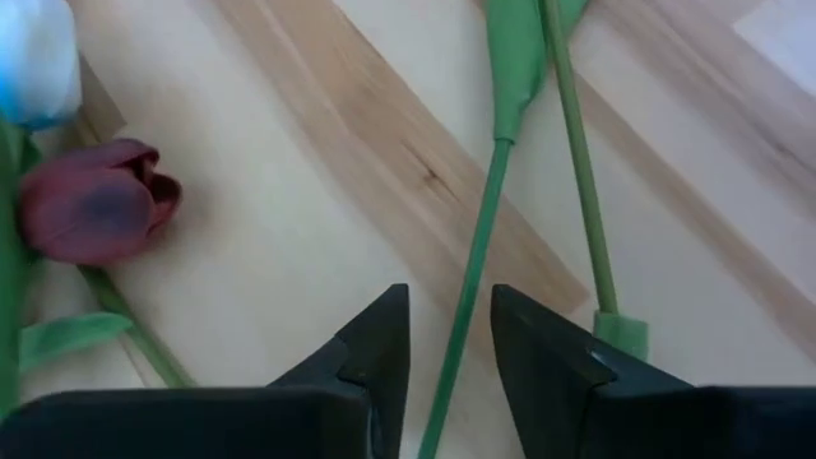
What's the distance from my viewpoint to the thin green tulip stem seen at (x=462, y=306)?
roughly 12.3cm
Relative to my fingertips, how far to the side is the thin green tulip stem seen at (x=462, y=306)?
0.5cm right
